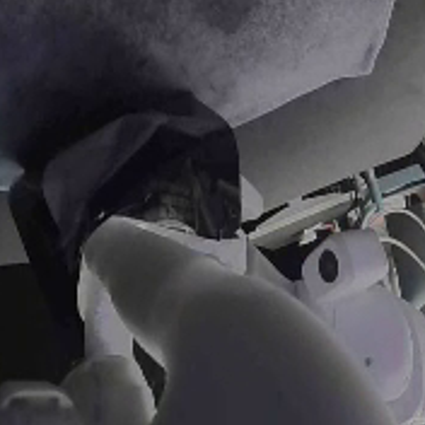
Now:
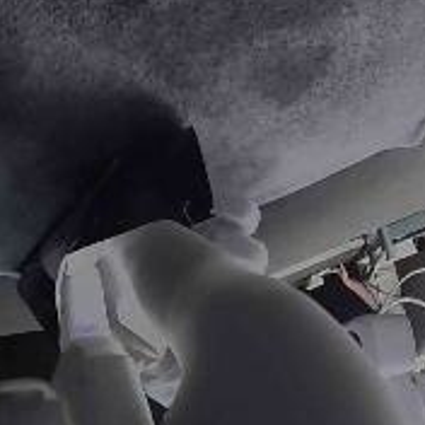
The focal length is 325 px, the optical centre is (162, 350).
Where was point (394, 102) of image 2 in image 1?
[334, 30]
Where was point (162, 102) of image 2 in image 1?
[126, 32]
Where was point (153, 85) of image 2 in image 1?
[118, 19]
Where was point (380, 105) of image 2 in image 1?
[320, 32]
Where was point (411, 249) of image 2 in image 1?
[402, 204]
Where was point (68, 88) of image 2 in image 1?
[56, 23]
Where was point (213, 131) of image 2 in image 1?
[171, 56]
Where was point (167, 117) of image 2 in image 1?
[130, 45]
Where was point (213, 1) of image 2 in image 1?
out of view
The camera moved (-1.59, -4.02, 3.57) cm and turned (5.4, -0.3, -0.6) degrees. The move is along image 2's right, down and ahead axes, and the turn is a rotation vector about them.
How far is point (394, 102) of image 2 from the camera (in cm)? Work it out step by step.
In image 1: (334, 30)
Lens distortion: too large to triangulate
Estimated depth ≈ 13.8 cm
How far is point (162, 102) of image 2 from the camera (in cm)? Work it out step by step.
In image 1: (126, 32)
Lens distortion: too large to triangulate
Estimated depth ≈ 10.9 cm
